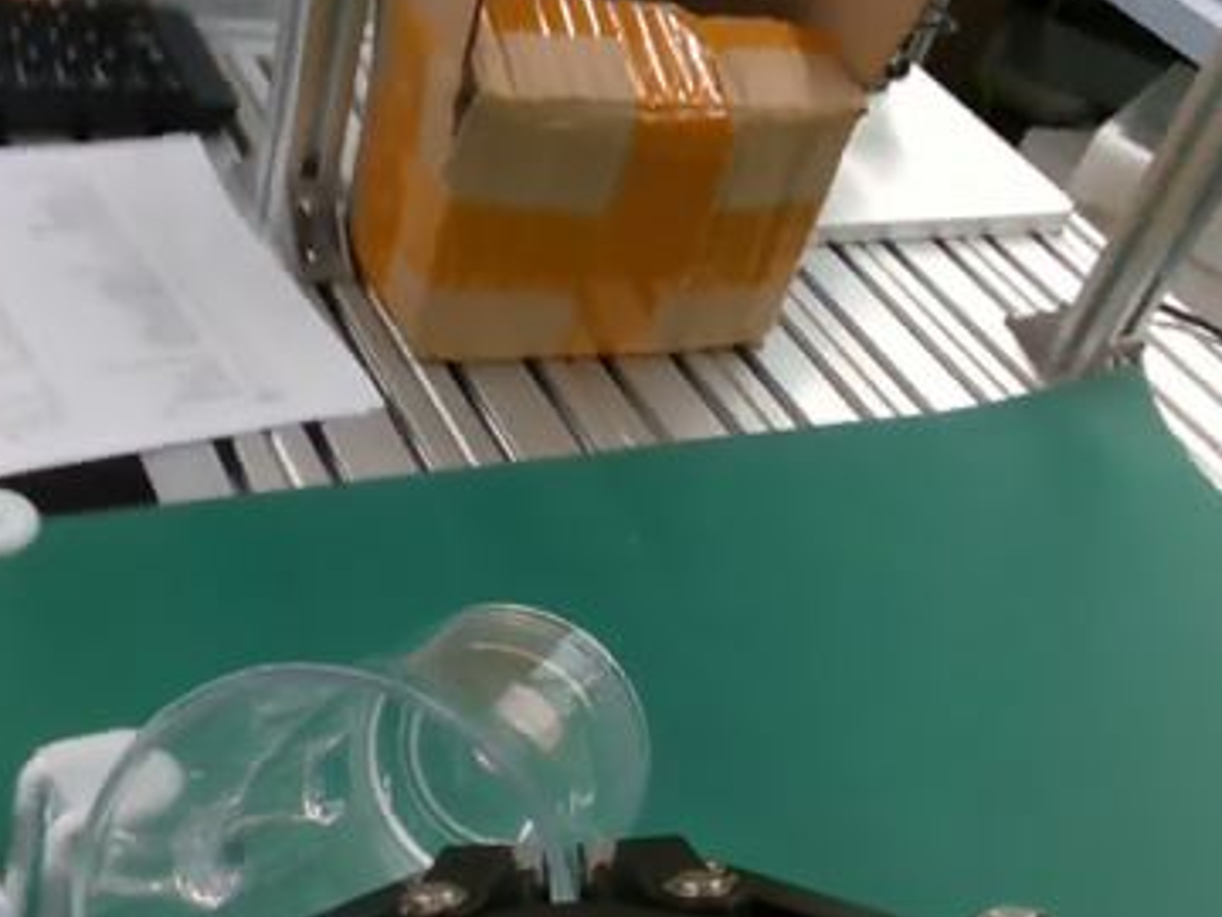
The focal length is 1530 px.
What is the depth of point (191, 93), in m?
0.800
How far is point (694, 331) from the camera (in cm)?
75.8
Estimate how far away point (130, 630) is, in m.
0.536
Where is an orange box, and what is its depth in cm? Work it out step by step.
Pixel: (633, 45)
Edge pixels: (370, 102), (839, 153)
Apparent span = √((839 − 370)² + (153 − 102)²) = 472 px
True span ≈ 21.8 cm
Depth = focal length × true span / apparent span = 1530 × 21.8 / 472 = 70.7 cm
